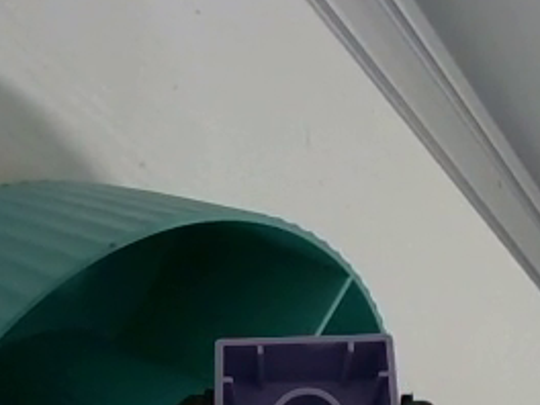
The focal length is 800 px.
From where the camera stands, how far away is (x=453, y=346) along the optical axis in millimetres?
428

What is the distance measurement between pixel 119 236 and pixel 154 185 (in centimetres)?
11.9

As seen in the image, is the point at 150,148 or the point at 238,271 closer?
the point at 238,271

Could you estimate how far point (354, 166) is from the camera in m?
0.348

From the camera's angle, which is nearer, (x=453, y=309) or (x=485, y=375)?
(x=453, y=309)

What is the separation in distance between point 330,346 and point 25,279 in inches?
2.27

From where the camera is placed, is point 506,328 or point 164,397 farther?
point 506,328

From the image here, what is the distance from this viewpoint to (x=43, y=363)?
0.677 ft

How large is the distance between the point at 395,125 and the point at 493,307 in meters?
0.149

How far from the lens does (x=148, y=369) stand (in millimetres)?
202

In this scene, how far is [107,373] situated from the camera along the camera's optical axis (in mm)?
199

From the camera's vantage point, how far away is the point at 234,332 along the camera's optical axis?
216 millimetres

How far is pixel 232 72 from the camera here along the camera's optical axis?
29.4 cm

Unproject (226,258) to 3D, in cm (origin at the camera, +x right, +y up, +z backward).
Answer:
(-1.2, -1.6, -23.1)

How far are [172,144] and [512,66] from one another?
0.690 ft

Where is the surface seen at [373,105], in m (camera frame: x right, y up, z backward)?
(0.045, 0.041, -0.350)

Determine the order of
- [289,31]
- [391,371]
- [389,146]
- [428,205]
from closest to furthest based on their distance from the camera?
[391,371], [289,31], [389,146], [428,205]

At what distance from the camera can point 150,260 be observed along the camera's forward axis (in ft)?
0.810

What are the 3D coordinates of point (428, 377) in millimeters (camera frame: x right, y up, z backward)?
(84, -93, -414)

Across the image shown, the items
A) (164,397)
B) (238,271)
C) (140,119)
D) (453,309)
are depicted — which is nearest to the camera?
(164,397)

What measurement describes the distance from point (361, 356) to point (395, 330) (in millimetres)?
254

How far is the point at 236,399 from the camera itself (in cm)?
14.0

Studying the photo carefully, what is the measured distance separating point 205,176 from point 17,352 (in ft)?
0.335
